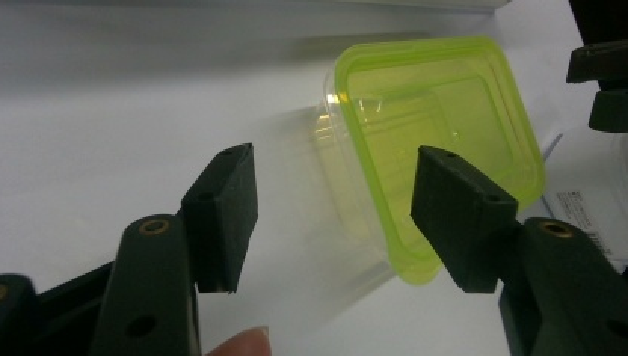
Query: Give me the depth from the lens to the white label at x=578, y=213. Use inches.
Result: 11.2 inches
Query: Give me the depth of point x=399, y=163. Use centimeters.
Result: 22.0 centimeters
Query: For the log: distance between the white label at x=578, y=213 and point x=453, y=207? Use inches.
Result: 11.0 inches
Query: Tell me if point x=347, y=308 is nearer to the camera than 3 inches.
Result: no
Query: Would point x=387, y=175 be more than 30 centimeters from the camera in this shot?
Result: no
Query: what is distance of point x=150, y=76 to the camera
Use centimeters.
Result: 15.3 centimeters
